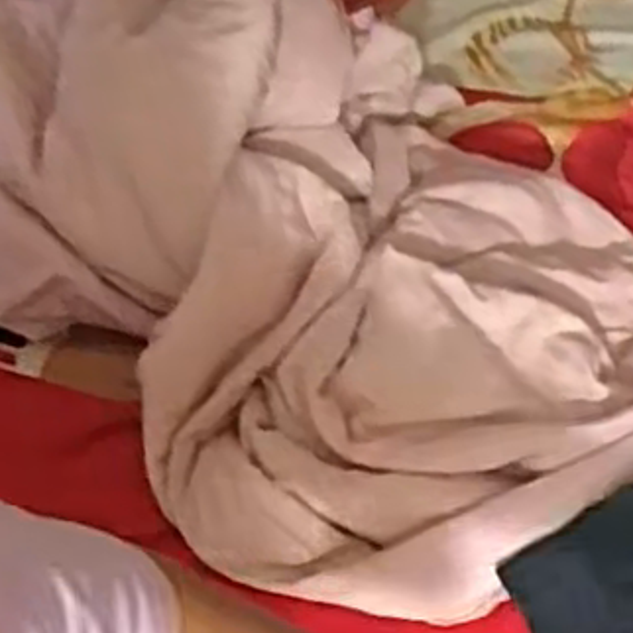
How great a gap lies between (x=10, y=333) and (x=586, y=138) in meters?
0.493

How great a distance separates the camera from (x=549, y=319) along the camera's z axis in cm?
81.4

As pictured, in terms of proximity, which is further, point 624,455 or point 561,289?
point 561,289

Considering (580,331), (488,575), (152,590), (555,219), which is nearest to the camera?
(152,590)

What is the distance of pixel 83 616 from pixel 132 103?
483mm

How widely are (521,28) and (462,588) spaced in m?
0.599

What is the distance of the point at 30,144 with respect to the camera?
2.773ft

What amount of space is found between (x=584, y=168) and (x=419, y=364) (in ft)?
1.086

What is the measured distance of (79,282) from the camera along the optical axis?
840 millimetres

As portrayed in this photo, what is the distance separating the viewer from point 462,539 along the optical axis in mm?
744

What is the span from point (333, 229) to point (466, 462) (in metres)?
0.172

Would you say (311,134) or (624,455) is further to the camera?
(311,134)

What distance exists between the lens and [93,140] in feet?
2.679

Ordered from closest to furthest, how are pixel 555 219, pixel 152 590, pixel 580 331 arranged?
pixel 152 590 → pixel 580 331 → pixel 555 219

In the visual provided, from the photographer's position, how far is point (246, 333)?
2.699 feet

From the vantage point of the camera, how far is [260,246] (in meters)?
0.823

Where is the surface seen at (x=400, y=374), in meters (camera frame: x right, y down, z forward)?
(0.051, 0.035, 0.787)

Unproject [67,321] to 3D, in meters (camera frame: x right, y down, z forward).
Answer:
(-0.172, 0.004, 0.905)

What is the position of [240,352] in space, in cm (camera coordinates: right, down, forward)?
(-4.7, 2.3, 81.6)

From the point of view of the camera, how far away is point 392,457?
769 mm

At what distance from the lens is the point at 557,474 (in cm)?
76.7

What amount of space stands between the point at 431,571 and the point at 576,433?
121 mm

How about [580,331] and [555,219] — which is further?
[555,219]
